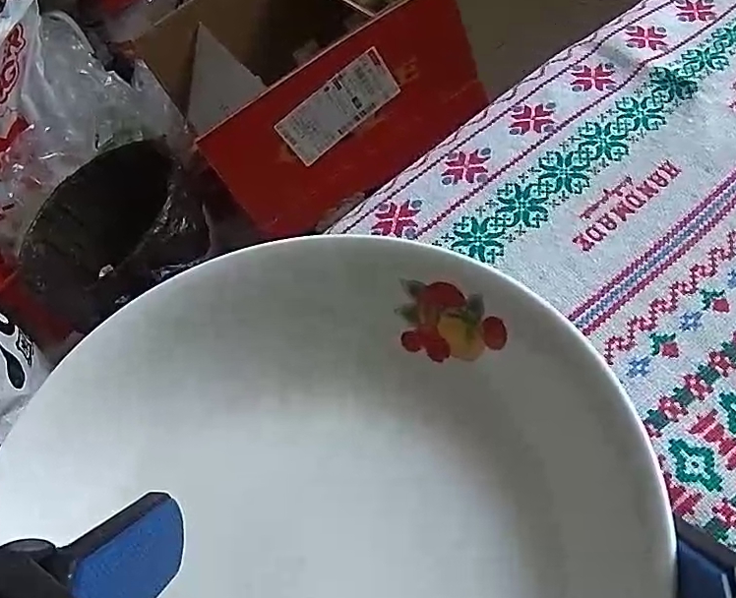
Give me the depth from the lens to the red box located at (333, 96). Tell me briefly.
It's 71.3 cm away.
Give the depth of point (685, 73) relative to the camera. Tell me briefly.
It's 21.7 cm away.
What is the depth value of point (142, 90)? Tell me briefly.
I'd say 97.6 cm.
